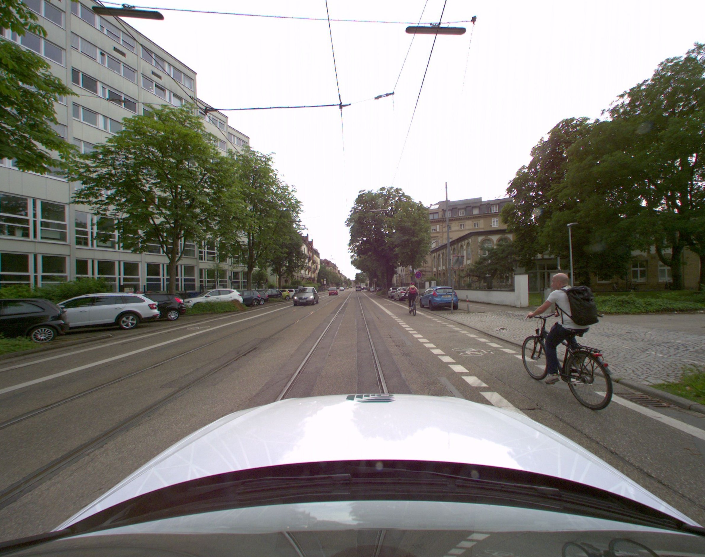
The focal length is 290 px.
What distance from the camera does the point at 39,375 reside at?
565 cm

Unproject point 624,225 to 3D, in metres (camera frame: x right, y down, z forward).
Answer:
(14.42, -2.77, 14.64)

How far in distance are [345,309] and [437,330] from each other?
10115 mm

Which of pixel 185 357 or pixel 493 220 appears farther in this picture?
pixel 493 220

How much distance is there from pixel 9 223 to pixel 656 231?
43.7 meters

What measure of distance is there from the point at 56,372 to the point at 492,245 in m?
38.3

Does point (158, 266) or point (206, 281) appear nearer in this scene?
point (158, 266)

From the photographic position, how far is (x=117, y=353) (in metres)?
7.46

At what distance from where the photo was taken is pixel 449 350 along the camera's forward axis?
6784mm

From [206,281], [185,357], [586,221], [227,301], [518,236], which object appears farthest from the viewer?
[206,281]

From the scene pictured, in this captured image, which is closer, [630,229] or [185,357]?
[185,357]

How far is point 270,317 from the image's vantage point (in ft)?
50.0

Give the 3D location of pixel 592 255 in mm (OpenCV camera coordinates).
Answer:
(17325, -1627, 20006)

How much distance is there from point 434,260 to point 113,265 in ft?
154

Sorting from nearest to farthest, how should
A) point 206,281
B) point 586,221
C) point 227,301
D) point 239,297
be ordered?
point 586,221, point 227,301, point 239,297, point 206,281

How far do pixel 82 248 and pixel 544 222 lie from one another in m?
38.2

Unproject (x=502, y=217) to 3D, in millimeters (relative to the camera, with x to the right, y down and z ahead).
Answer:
(15793, -6274, 29683)

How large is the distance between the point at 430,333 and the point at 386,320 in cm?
382

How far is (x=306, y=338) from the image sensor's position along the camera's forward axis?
8508 mm

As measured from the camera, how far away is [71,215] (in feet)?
73.6

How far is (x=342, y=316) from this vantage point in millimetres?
14463

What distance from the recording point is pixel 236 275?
47968mm

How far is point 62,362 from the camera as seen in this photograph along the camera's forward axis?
268 inches
